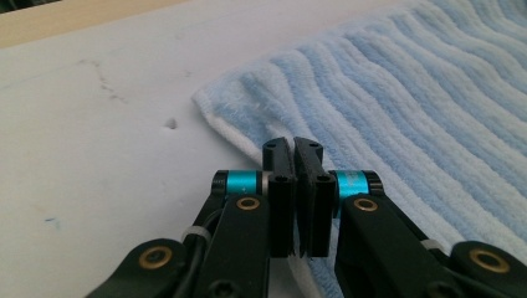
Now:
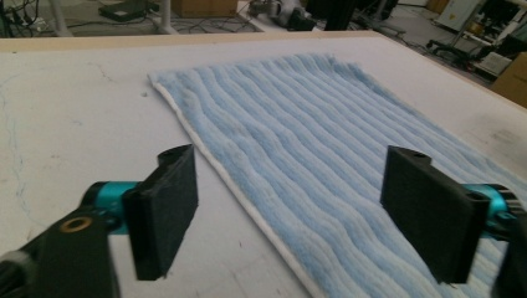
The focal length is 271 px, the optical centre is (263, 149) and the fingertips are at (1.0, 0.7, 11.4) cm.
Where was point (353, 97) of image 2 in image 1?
out of view
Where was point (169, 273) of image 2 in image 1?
out of view
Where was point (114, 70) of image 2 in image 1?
[121, 70]
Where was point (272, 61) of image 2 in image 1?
[411, 12]
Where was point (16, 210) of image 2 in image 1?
out of view
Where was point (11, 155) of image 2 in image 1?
out of view
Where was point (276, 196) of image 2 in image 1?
out of view
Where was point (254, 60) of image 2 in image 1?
[376, 15]
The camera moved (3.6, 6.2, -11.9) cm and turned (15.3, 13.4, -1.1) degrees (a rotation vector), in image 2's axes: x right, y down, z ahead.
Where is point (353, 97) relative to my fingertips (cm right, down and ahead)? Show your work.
Match in image 1: out of view, so can't triangulate
Depth ~ 32.5 cm
Right of the camera = (x - centre x) * depth / focal length = (353 - 263) * 32.5 / 271 = 10.8 cm
Down from the camera = (y - centre y) * depth / focal length = (97 - 149) * 32.5 / 271 = -6.2 cm
Offset = (right, down, depth) - fingertips = (10.8, -6.2, 32.5) - (1.0, 0.7, 11.4) = (9.8, -6.9, 21.1) cm
Between the fingers? no
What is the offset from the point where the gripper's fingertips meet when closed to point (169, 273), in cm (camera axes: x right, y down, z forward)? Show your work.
Match in image 1: out of view, so can't triangulate
Depth ~ 13.2 cm
Right of the camera = (x - centre x) * depth / focal length = (169 - 263) * 13.2 / 271 = -4.6 cm
Down from the camera = (y - centre y) * depth / focal length = (273 - 149) * 13.2 / 271 = 6.0 cm
Offset = (right, down, depth) - fingertips = (-4.6, 6.0, 13.2) - (1.0, 0.7, 11.4) = (-5.6, 5.3, 1.8) cm
Between the fingers? no
